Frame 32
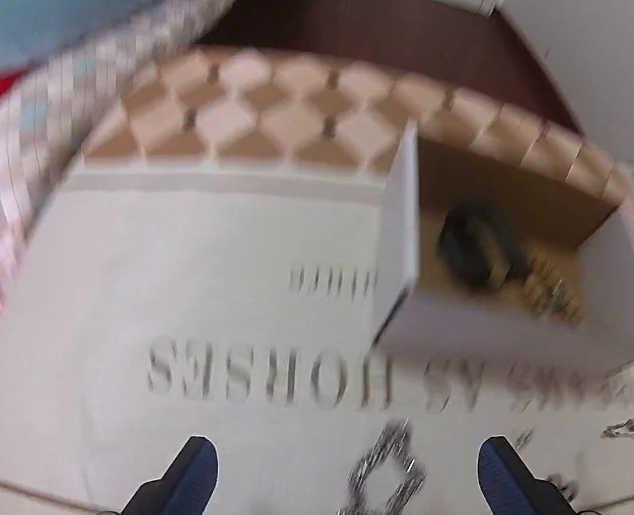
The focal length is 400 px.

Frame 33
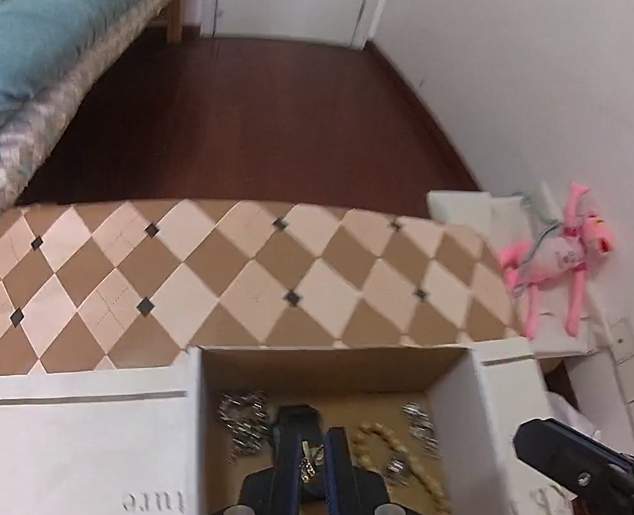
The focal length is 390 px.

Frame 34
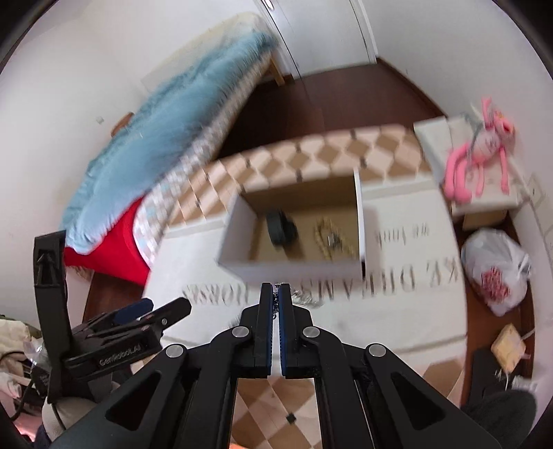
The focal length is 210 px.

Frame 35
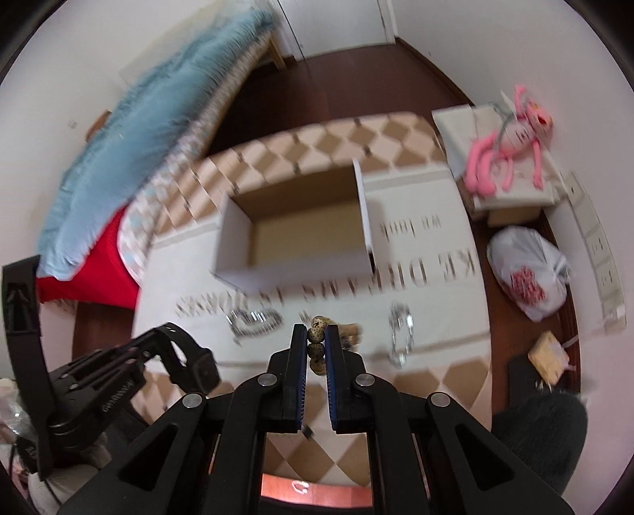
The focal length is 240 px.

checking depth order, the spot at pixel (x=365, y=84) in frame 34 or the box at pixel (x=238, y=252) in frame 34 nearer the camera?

the box at pixel (x=238, y=252) in frame 34

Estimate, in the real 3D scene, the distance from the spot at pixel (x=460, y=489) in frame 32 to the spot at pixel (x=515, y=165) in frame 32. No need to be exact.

8 inches

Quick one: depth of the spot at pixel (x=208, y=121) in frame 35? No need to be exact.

26 inches

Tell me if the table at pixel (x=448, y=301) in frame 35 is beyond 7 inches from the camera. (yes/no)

yes

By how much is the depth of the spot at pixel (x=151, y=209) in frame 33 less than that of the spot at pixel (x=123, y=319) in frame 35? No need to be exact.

26 inches

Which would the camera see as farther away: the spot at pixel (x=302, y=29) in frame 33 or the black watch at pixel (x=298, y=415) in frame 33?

the spot at pixel (x=302, y=29) in frame 33

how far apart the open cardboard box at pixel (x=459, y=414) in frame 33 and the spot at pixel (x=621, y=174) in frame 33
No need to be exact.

30 inches

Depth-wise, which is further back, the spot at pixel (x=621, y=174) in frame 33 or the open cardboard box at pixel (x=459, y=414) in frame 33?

the spot at pixel (x=621, y=174) in frame 33

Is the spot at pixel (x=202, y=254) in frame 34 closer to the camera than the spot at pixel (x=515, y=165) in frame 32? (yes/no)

no

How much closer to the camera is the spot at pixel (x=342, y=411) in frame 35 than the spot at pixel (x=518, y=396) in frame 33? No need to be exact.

9 inches

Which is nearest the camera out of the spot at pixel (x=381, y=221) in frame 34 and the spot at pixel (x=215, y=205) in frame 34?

the spot at pixel (x=381, y=221) in frame 34

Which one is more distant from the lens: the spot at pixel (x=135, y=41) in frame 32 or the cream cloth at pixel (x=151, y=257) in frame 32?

the spot at pixel (x=135, y=41) in frame 32

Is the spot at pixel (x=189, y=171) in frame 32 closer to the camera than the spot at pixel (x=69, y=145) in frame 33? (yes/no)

yes

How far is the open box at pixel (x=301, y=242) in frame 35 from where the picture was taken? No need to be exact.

13 inches

